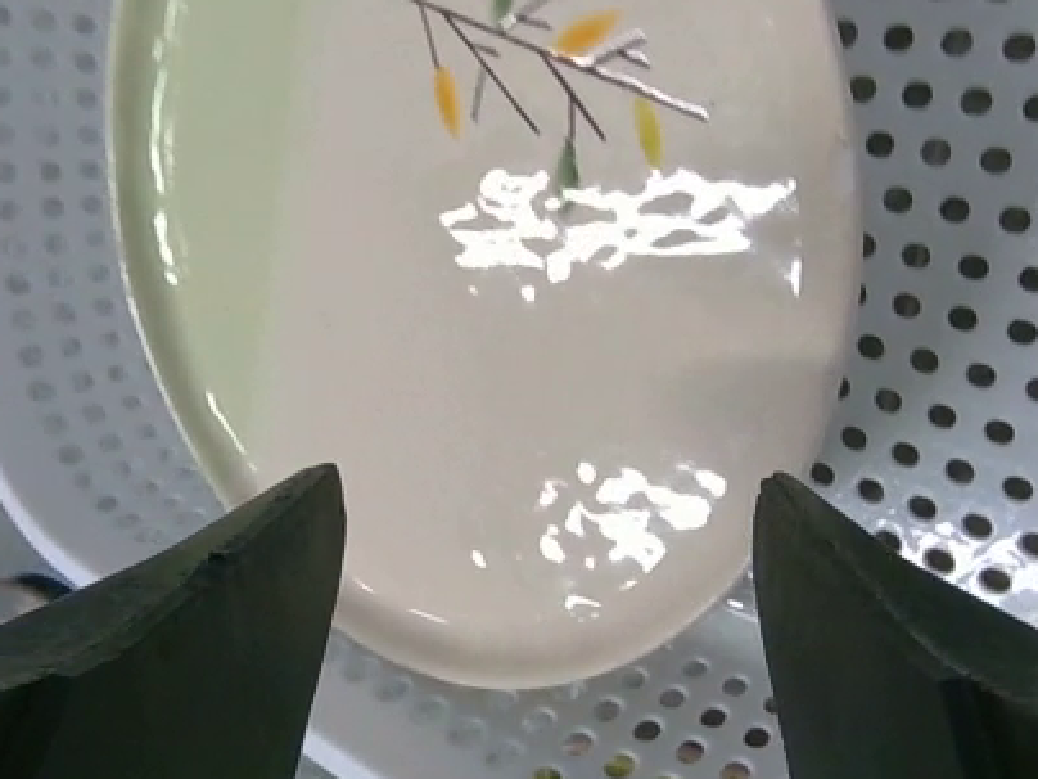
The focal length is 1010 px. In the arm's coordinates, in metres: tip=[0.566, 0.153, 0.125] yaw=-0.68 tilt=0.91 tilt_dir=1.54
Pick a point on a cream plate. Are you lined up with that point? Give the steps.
Cream plate: pixel (486, 163)
Going straight down, the gripper lands at: (839, 379)
Error right in the picture ≈ -0.048 m
Error up in the picture ≈ 0.048 m
Picture right, in the arm's axes = (cos(yaw), sin(yaw)) = (cos(-0.68), sin(-0.68)) = (0.778, -0.629)
Picture up, in the arm's axes = (-sin(yaw), cos(yaw)) = (0.629, 0.778)
Move = error right × picture right + error up × picture up = -0.048 × (0.778, -0.629) + 0.048 × (0.629, 0.778) = (-0.007, 0.068) m
Target = tip + move = (0.566, 0.153) + (-0.007, 0.068) = (0.559, 0.221) m
Distance to move = √((-0.007)² + 0.068²) = 0.068 m
Lined up (within 0.02 m)? 0.068 ≥ 0.02, so no
